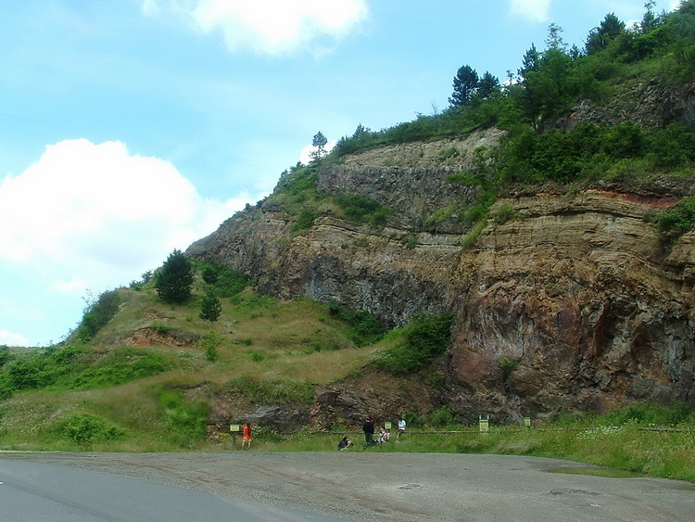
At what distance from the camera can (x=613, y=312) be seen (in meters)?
26.9

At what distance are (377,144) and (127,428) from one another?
3350 centimetres

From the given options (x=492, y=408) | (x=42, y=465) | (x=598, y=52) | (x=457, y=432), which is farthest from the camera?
(x=598, y=52)

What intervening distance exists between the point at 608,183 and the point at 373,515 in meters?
22.9

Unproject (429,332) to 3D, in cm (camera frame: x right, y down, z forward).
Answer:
(438, 381, 3566)

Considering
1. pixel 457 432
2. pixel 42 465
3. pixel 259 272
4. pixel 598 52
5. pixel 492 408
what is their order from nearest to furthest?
pixel 42 465 < pixel 457 432 < pixel 492 408 < pixel 598 52 < pixel 259 272

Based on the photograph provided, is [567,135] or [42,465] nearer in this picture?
[42,465]

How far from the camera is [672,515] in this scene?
415 inches

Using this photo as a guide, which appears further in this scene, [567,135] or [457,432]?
[567,135]

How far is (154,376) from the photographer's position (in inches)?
1359

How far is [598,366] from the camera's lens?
88.1 feet

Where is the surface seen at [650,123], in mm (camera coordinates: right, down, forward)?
(14826, -6720, 32719)

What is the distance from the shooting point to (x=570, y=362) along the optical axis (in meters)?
27.4

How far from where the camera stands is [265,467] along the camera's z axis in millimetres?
17844

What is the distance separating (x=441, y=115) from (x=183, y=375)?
3325 cm

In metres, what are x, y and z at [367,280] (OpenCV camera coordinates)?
(1.41, 1.37, 47.12)

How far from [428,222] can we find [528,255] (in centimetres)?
1612

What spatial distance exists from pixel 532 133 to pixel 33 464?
2633 centimetres

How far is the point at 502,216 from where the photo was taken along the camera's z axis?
32.8m

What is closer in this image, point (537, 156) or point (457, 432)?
point (457, 432)

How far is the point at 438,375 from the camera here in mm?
33844

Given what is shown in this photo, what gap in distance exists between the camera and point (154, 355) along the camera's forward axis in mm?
37719

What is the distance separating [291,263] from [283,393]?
18990 millimetres
